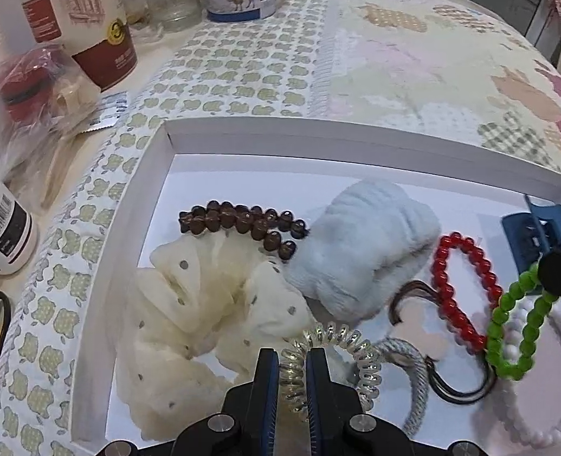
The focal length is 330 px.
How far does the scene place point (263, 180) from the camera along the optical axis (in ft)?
0.735

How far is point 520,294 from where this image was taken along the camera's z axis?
4.72 inches

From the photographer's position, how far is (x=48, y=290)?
181mm

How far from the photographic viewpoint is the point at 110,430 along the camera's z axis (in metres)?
0.135

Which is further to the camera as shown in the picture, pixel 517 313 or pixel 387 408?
pixel 517 313

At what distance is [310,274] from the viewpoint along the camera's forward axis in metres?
0.149

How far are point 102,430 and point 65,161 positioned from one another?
8.70 inches

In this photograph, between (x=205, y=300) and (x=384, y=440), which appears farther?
(x=205, y=300)

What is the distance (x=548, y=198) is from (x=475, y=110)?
0.396 feet

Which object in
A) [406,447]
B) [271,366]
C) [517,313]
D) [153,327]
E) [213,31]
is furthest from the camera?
[213,31]

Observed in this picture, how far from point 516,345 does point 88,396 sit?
23.8 centimetres

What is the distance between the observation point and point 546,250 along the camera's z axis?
161 mm

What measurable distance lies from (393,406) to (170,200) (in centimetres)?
18.5

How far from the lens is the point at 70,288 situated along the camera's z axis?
0.183 meters

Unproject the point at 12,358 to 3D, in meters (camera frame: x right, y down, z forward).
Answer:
(-0.175, 0.075, 0.151)

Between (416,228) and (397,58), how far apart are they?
0.278 metres

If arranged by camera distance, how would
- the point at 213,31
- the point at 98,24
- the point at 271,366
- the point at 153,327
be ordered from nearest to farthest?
the point at 271,366 → the point at 153,327 → the point at 98,24 → the point at 213,31

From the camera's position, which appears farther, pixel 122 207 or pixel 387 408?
pixel 122 207

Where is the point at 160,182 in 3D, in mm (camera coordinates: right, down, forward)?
(-83, -33, 221)

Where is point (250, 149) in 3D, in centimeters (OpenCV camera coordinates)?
(-2.2, -5.6, 23.4)

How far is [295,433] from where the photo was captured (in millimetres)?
116

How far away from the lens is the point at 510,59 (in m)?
0.398

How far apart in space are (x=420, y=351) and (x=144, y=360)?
0.137m
